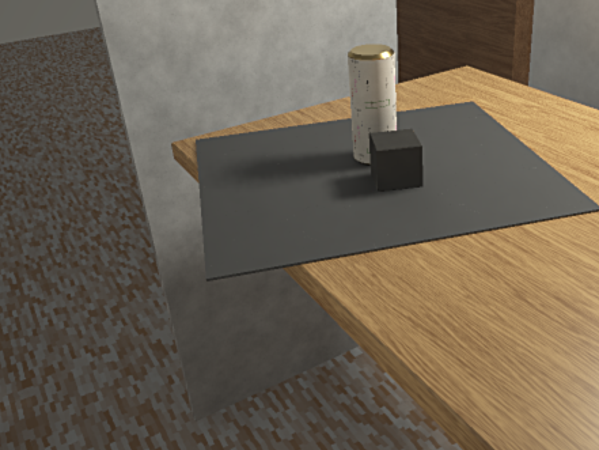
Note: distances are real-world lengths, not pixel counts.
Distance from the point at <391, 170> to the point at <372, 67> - 11.6 cm
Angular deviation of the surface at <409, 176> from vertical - 0°
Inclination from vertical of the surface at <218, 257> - 90°
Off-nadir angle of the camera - 60°
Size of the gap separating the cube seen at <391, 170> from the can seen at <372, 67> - 1.3 cm
